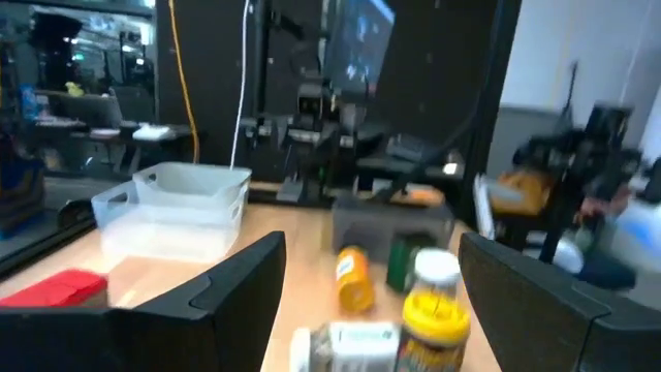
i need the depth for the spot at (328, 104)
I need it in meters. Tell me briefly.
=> The camera sees the spot at (328, 104) at a depth of 0.611 m.
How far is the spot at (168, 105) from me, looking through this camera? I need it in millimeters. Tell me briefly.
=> The camera is separated from the spot at (168, 105) by 2381 mm.
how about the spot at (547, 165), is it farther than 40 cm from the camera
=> Yes
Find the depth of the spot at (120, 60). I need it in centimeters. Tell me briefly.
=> The camera is separated from the spot at (120, 60) by 279.9 cm.
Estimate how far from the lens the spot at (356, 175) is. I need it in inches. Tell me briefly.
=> Measured from the camera, the spot at (356, 175) is 45.3 in away.
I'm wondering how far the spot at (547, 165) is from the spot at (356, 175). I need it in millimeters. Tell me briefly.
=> The spot at (547, 165) lies at a distance from the spot at (356, 175) of about 558 mm.
